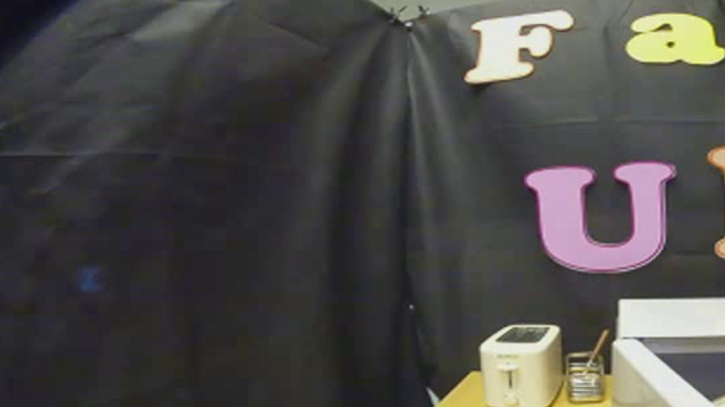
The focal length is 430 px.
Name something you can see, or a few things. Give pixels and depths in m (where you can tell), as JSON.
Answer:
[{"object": "rounded cream toaster", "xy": [522, 366], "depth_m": 0.634}, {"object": "small glass jar", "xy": [584, 377]}]

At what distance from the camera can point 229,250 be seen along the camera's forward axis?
2.407 ft

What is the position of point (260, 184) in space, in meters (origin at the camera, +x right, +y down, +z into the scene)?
(-0.197, -0.048, 0.792)

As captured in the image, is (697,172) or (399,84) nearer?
(697,172)

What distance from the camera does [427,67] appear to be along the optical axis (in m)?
1.018

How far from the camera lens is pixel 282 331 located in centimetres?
77.9

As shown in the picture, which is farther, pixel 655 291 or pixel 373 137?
pixel 373 137

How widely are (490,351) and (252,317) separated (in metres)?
0.440

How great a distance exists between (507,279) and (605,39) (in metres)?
0.672

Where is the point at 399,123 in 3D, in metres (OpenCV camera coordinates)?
(0.081, -0.230, 1.069)

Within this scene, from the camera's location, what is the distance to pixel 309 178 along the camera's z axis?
870 mm

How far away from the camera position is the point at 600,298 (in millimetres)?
752

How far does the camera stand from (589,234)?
2.567 ft

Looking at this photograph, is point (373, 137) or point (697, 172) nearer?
point (697, 172)

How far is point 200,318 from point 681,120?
1016 millimetres

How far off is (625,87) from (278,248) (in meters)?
0.796

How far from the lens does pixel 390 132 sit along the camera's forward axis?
104.6 centimetres

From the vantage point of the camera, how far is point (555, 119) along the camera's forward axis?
0.841 metres
